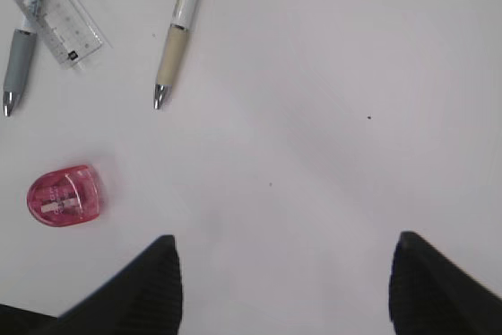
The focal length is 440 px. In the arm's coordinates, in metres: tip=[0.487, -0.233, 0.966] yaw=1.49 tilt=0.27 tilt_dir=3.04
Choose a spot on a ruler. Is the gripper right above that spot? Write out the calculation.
Ruler: pixel (64, 26)
Going straight down, the gripper lands at: (278, 151)
Error right in the image ≈ -0.137 m
Error up in the image ≈ 0.081 m
Image right, in the arm's axes = (cos(yaw), sin(yaw)) = (cos(1.49), sin(1.49)) = (0.081, 0.997)
Image up, in the arm's axes = (-sin(yaw), cos(yaw)) = (-0.997, 0.081)
Move = error right · image right + error up · image up = -0.137 · (0.081, 0.997) + 0.081 · (-0.997, 0.081) = (-0.092, -0.130) m
Goal = tip + move = (0.487, -0.233) + (-0.092, -0.130) = (0.395, -0.363) m
Length of the move = √((-0.092)² + (-0.130)²) = 0.159 m
Lined up (within 0.02 m)? 0.159 ≥ 0.02, so no
